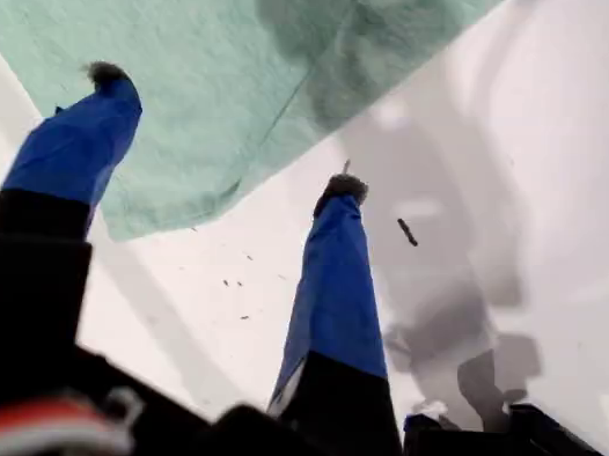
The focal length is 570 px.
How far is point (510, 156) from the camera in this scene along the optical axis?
0.677 feet

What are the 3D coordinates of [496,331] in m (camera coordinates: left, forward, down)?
(-0.087, 0.256, 0.047)

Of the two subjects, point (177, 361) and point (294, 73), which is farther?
point (177, 361)

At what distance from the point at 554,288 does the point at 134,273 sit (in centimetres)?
21.4

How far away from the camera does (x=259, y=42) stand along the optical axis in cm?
21.0

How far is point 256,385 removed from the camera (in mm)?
339

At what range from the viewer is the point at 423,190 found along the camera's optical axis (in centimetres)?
22.7

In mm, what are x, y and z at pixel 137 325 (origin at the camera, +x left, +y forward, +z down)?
(100, 344, 59)

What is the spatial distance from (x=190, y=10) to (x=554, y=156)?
14.2 cm

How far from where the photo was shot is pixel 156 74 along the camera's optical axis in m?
0.232

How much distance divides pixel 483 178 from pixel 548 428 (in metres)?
0.133

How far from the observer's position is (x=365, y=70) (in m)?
0.199

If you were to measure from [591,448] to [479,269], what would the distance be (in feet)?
0.381

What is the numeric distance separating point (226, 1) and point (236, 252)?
121 millimetres

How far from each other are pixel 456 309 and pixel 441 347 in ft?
0.088

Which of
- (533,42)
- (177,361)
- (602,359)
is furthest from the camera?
(177,361)

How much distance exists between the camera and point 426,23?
0.183 meters

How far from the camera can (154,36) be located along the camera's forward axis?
224 millimetres

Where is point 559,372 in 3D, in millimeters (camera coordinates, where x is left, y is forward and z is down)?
(-116, 257, 65)

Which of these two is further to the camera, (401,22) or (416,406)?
(416,406)

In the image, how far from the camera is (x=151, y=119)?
0.797 feet

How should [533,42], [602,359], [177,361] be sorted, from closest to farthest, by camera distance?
[533,42]
[602,359]
[177,361]
